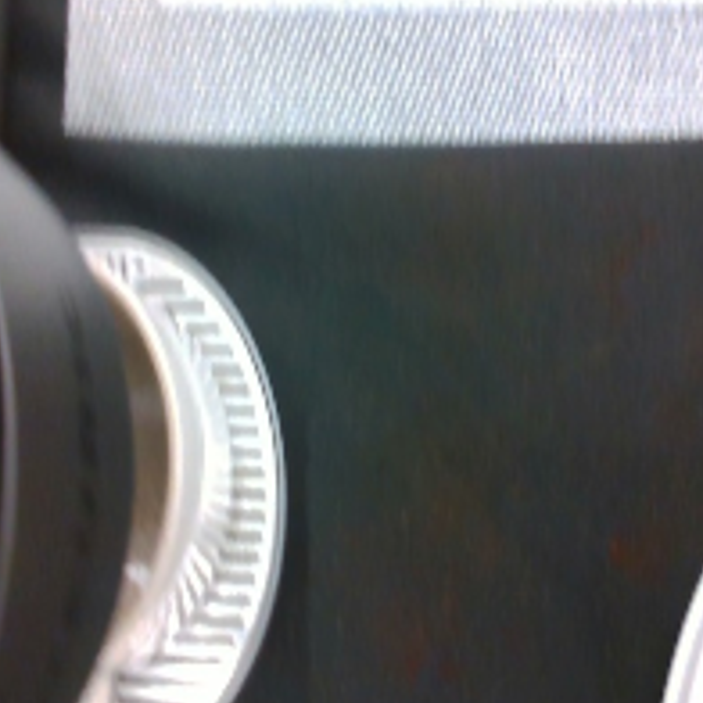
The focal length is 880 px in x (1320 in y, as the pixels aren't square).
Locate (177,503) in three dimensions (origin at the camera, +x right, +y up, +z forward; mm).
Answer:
(-55, -32, 280)

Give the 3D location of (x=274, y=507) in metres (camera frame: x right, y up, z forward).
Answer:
(-0.032, -0.043, 0.366)

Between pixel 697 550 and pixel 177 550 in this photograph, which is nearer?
pixel 177 550

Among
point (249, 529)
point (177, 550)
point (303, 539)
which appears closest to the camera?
point (177, 550)

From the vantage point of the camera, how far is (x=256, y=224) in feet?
1.321

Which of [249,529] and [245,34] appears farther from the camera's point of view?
[245,34]

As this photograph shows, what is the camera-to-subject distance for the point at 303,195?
404 millimetres

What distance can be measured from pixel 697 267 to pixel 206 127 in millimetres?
227

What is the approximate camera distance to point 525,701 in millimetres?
383

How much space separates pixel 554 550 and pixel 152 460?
187mm

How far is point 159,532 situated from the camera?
28.4 cm

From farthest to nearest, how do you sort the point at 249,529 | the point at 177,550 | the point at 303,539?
1. the point at 303,539
2. the point at 249,529
3. the point at 177,550

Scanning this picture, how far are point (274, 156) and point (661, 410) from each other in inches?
7.49

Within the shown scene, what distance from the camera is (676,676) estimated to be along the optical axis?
0.372 m

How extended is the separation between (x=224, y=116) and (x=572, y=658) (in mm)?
225

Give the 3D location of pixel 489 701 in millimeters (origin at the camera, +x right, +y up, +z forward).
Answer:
(60, -101, 384)

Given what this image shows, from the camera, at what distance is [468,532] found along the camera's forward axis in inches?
15.36

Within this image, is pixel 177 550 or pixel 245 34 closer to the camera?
pixel 177 550

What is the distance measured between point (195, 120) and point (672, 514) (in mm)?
245

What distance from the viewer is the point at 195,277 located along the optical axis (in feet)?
1.234

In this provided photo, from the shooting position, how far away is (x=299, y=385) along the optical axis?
0.396 m

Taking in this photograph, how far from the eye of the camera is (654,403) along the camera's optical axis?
39.3 cm

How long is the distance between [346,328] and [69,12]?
0.161 metres
